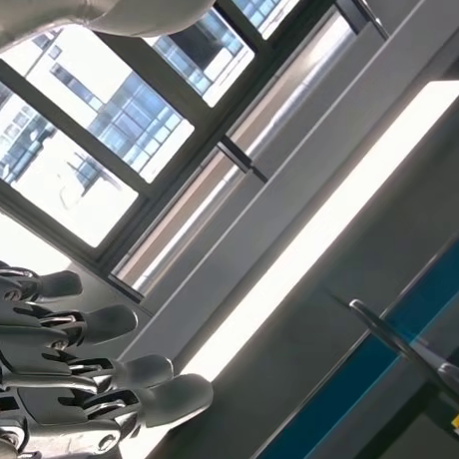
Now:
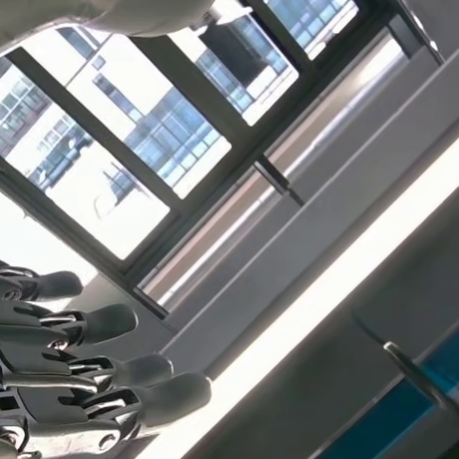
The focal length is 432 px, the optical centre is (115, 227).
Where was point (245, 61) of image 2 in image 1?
[202, 44]
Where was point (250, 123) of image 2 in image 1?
[211, 104]
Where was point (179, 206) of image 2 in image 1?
[146, 190]
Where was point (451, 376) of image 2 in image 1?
[410, 331]
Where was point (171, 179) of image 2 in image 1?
[136, 164]
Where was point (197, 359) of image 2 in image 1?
[176, 341]
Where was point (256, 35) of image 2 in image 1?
[211, 17]
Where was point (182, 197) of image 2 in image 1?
[149, 181]
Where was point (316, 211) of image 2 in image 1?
[279, 186]
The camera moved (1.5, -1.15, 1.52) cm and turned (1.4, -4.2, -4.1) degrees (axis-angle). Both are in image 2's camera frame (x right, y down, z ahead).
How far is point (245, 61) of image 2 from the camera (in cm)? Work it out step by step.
Match in image 1: (202, 44)
Lens distortion: small
Corrected for the turn = (202, 44) rotated by (-1.4, 4.2, 4.1) degrees = (247, 61)
Disparity in x = 247 − 245 = 2 px, too small to triangulate
Depth ≈ 297.3 cm
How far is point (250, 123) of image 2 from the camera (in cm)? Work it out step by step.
Match in image 1: (211, 104)
Lens distortion: small
Corrected for the turn = (211, 104) rotated by (-1.4, 4.2, 4.1) degrees = (252, 121)
Disparity in x = 252 − 250 = 2 px, too small to triangulate
Depth ≈ 304.5 cm
